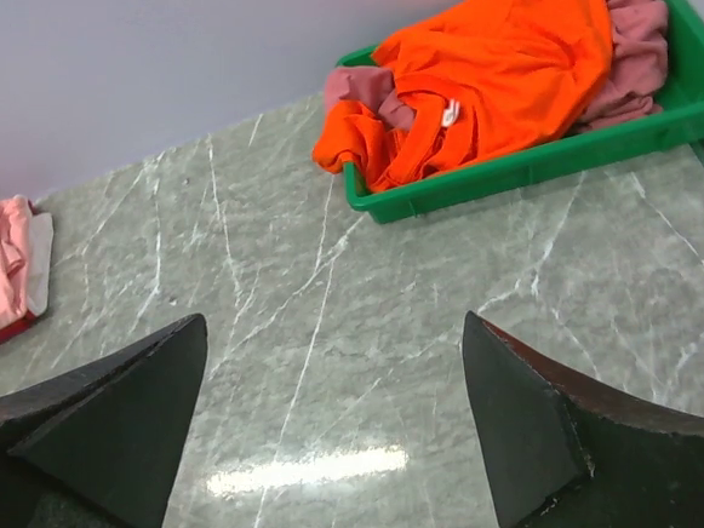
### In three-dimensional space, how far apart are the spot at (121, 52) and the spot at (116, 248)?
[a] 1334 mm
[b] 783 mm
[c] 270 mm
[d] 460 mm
[c]

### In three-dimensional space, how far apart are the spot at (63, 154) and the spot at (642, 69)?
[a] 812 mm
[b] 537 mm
[a]

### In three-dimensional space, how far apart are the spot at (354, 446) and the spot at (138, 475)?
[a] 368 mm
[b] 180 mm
[a]

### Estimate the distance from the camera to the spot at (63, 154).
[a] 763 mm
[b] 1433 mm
[a]

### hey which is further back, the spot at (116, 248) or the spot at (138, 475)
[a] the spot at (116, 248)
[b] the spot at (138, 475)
[a]

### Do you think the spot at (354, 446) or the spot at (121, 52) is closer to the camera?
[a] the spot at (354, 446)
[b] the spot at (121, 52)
[a]

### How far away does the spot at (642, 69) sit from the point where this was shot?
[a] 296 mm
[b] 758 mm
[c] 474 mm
[c]

